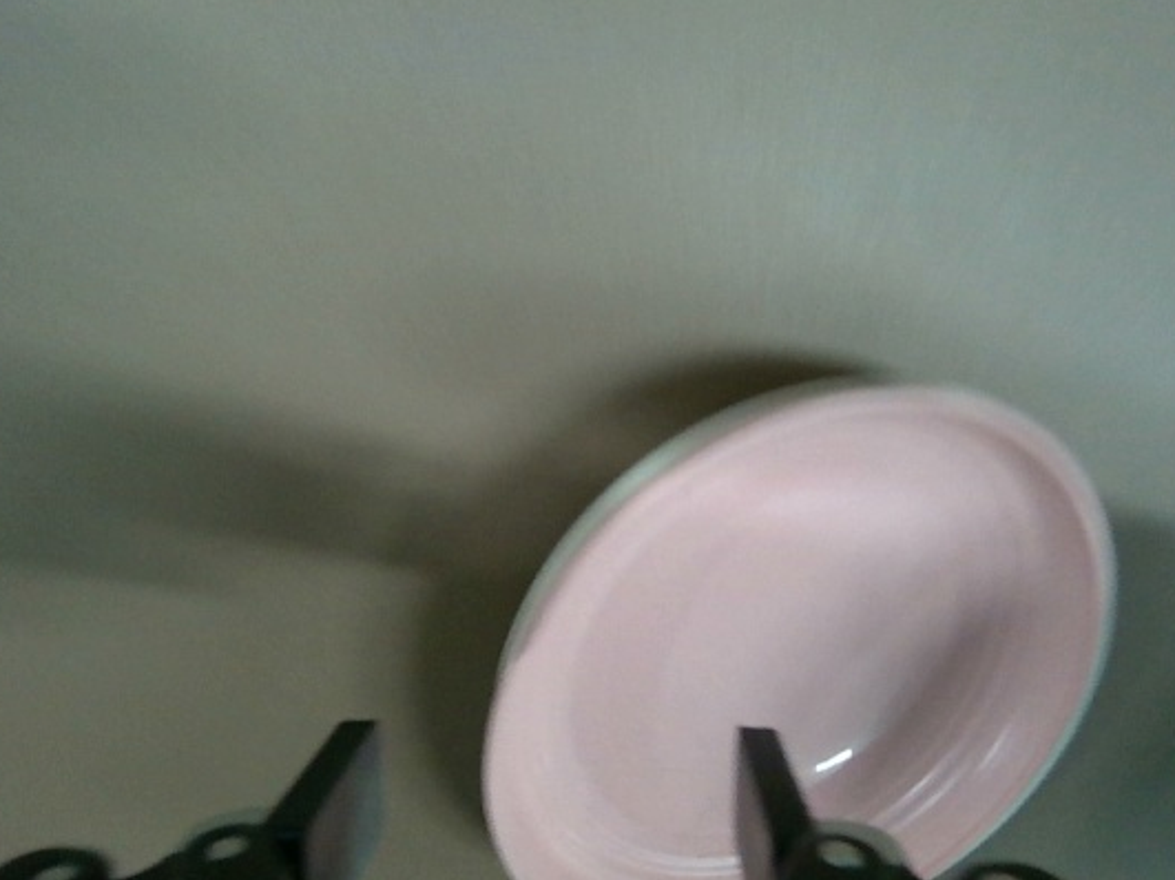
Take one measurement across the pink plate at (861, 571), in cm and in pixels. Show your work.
True span ≈ 19.5 cm
Opposite edges: (485, 773), (1108, 538)
Span in the image = √((1108 − 485)² + (773 − 538)²) = 666 px
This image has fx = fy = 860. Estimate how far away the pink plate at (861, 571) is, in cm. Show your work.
Distance from the camera = focal length × true span / span in the image = 860 × 19.5 / 666 = 25.2 cm
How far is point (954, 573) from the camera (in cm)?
26.6
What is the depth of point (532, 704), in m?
0.240
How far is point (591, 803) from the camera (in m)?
0.267
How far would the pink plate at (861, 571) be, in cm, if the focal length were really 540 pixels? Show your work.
Distance from the camera = focal length × true span / span in the image = 540 × 19.5 / 666 = 15.8 cm
